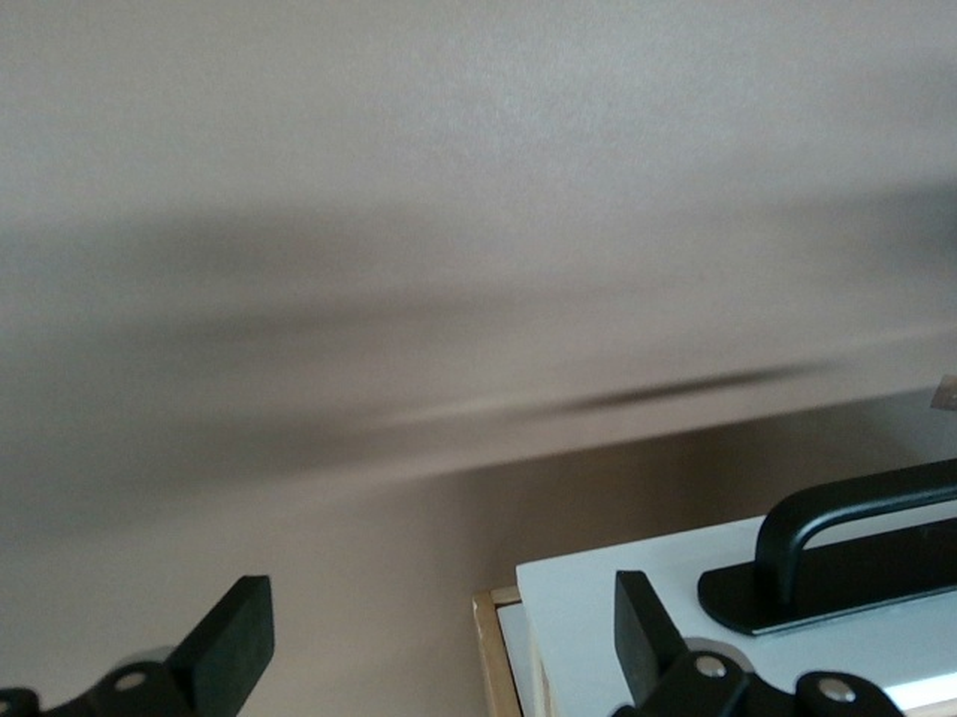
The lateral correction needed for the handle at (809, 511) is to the right.
